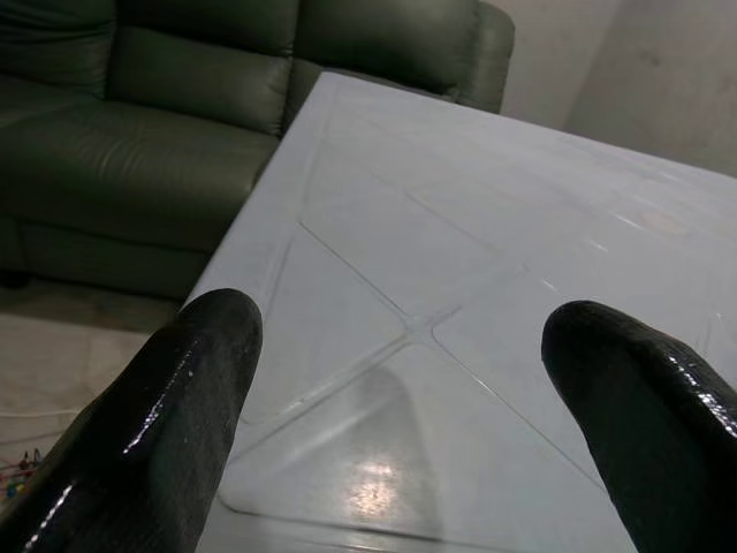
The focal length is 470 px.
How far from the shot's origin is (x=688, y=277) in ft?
1.242

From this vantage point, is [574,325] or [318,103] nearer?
[574,325]

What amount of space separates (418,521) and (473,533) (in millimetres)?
17

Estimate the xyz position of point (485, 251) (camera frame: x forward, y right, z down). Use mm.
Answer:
(313, 74, -17)

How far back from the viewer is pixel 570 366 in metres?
0.091

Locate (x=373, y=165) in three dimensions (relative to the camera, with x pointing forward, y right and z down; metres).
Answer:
(0.410, -0.002, -0.098)

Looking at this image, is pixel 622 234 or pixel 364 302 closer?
pixel 364 302

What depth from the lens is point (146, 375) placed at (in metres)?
0.065

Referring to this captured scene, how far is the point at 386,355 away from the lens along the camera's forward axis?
0.635 ft

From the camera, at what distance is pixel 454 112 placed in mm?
729

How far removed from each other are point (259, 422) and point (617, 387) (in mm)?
107

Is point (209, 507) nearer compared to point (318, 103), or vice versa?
point (209, 507)

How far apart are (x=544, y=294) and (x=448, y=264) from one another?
61 millimetres

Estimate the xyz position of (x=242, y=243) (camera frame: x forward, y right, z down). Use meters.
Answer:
(0.237, -0.068, -0.017)

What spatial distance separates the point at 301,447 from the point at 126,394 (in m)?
0.090

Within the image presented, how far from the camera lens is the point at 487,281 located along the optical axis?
10.87 inches

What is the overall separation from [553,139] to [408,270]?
0.595 metres

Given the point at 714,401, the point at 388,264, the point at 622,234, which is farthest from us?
the point at 622,234

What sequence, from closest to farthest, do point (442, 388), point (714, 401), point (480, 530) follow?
point (714, 401)
point (480, 530)
point (442, 388)

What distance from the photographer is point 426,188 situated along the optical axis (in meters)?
0.393

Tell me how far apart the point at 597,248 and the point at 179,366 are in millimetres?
375

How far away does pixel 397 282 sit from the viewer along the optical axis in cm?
24.6

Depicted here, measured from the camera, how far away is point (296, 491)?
13.0 centimetres
